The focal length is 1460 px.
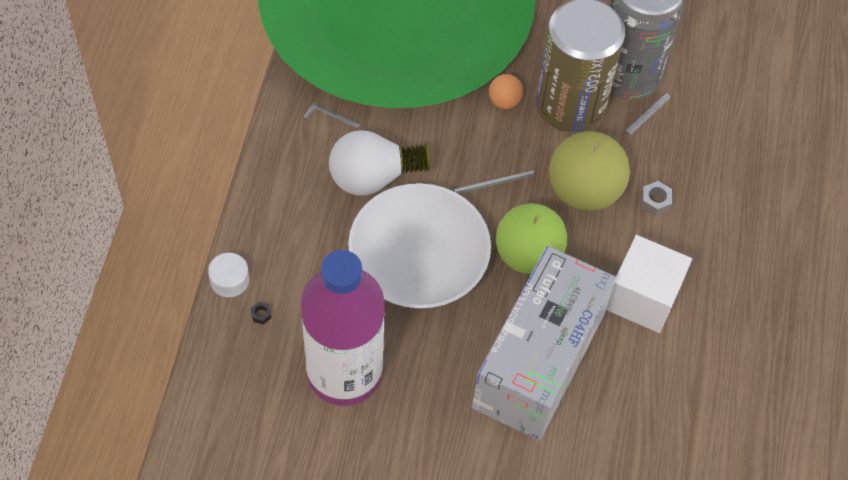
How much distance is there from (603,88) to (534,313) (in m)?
0.238

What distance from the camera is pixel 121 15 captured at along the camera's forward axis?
238.8 cm

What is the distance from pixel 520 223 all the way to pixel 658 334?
154 millimetres

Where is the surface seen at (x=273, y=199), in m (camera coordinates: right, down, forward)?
(-0.135, -0.036, 1.303)

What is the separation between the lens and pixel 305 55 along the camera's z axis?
4.472 ft

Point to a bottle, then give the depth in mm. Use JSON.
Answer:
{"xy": [343, 330], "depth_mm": 1092}

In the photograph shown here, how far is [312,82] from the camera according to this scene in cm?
134.1

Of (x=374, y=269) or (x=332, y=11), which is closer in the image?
(x=374, y=269)

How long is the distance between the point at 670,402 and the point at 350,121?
1.271ft

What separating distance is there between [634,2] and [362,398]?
0.413 m

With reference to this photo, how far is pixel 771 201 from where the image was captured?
1321mm

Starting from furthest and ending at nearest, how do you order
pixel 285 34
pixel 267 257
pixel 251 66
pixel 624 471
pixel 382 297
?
pixel 251 66 → pixel 285 34 → pixel 267 257 → pixel 624 471 → pixel 382 297

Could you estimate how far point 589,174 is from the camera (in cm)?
125.7

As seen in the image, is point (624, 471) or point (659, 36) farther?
point (659, 36)

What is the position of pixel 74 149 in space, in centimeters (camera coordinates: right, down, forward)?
(-46.2, -12.0, 192.4)

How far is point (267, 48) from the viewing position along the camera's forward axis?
2366 mm

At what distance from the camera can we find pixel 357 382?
117.1cm

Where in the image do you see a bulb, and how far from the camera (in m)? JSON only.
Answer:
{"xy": [373, 162], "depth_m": 1.264}

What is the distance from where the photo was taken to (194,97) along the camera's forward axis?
2314 millimetres
